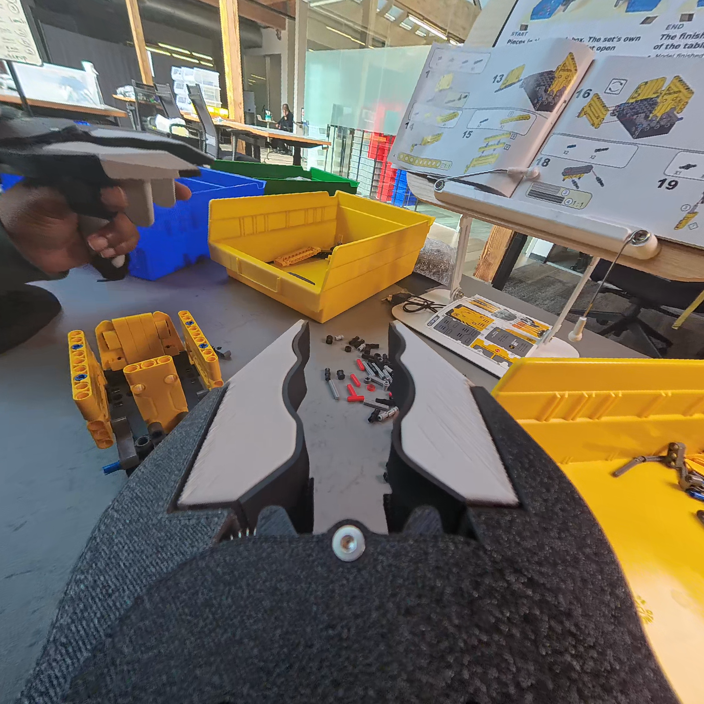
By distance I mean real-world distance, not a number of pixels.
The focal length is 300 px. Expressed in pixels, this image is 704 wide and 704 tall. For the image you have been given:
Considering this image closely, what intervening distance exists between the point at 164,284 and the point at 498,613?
468 mm

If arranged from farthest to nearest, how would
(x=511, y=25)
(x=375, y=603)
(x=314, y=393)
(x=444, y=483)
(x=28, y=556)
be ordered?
1. (x=511, y=25)
2. (x=314, y=393)
3. (x=28, y=556)
4. (x=444, y=483)
5. (x=375, y=603)

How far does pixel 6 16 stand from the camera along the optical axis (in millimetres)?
1309

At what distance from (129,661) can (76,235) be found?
0.36 meters

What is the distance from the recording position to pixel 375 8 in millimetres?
4038

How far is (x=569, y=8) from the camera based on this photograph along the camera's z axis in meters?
0.28

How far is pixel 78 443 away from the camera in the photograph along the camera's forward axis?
0.676 feet

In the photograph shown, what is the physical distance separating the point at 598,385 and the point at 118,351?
346 millimetres

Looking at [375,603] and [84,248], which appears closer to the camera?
[375,603]

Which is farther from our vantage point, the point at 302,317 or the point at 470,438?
the point at 302,317

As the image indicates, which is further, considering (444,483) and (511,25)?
(511,25)

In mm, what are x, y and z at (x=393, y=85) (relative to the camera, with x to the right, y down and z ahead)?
(596, -3815, 4230)

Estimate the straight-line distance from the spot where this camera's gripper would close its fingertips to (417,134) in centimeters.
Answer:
34.4

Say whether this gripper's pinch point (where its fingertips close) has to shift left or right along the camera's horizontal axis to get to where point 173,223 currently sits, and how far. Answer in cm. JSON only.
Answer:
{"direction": "left", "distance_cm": 23.7}

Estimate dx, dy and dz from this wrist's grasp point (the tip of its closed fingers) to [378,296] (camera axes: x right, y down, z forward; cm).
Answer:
(4.2, -7.2, 30.9)

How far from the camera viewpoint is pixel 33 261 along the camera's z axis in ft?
0.86

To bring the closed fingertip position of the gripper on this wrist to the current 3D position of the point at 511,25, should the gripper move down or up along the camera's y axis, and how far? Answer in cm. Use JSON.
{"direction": "up", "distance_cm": 32.9}

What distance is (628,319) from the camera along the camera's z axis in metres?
1.80

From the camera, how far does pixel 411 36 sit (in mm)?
4156

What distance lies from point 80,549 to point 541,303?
2803 mm

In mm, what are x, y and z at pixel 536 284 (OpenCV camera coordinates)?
(1695, -618, 2712)

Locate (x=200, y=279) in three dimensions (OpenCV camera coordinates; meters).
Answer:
(-0.219, -0.105, 0.425)

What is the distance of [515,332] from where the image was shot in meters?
0.40

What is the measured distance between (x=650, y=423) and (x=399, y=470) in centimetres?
28.0

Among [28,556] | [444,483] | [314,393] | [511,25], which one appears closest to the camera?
[444,483]

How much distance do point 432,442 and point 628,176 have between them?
1.037 ft

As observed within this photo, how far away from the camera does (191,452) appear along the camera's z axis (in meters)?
0.07
